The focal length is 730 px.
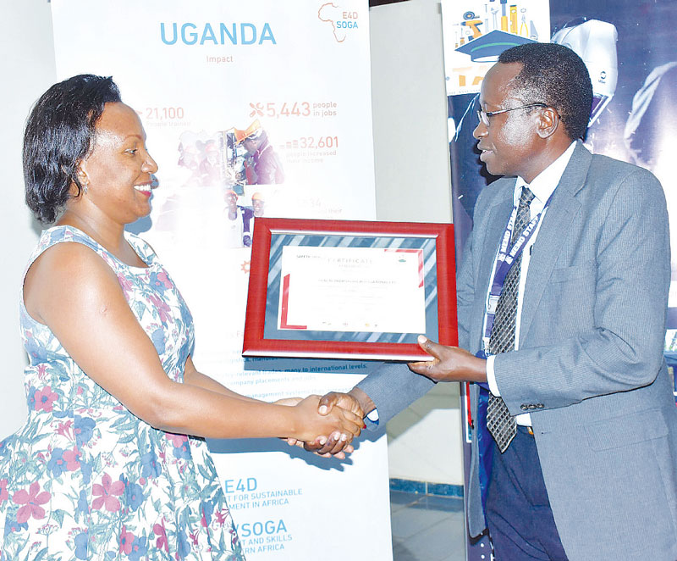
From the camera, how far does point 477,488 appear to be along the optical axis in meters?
2.67

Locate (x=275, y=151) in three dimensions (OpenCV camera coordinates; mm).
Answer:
(-336, -687, 3900)

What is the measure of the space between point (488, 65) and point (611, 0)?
0.61m

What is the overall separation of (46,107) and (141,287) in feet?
1.94

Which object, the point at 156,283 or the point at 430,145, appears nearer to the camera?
the point at 156,283

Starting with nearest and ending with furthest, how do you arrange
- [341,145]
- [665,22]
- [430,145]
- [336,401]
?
1. [336,401]
2. [665,22]
3. [341,145]
4. [430,145]

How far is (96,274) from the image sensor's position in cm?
195

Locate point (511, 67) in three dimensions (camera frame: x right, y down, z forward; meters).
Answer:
(0.61, -0.75, 2.57)

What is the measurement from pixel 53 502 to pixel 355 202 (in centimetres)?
244

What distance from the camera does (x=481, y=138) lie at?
8.85 ft

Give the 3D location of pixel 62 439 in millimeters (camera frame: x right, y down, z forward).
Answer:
(-757, 435, 2008)

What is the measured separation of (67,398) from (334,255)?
103cm

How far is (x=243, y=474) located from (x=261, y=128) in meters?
1.83

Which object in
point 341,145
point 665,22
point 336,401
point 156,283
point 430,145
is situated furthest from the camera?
point 430,145

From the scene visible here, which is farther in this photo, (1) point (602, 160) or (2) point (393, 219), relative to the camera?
(2) point (393, 219)

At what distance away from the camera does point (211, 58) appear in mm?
3801

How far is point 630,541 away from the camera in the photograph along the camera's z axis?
87.0 inches

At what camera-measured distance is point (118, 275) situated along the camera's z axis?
2.10m

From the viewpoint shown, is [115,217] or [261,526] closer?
[115,217]

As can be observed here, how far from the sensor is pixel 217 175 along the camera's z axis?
384 centimetres

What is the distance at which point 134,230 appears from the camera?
148 inches

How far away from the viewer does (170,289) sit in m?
2.27

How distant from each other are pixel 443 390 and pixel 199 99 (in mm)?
3383
